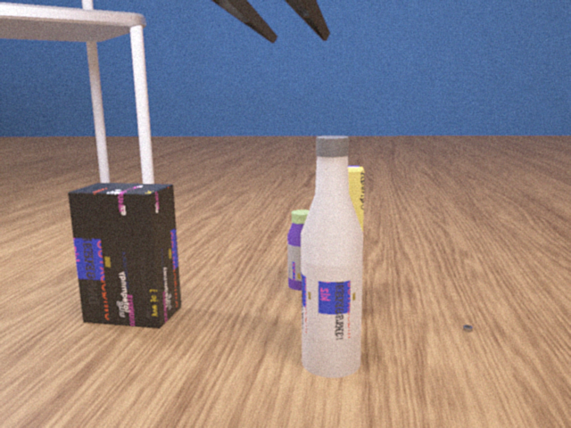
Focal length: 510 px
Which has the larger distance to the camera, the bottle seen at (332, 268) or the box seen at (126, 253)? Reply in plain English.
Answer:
The box is deeper.
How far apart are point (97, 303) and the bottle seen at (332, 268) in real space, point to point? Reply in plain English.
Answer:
About 31.2 cm apart.
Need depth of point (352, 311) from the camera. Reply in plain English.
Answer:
Estimated at 48.5 cm.
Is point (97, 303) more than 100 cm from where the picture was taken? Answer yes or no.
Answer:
no
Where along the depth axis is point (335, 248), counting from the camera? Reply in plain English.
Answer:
Around 46.4 cm.
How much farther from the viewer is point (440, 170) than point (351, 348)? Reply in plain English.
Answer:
That's about 127.1 cm.
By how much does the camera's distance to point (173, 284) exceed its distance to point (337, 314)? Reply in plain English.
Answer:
It's 15.7 cm farther away.
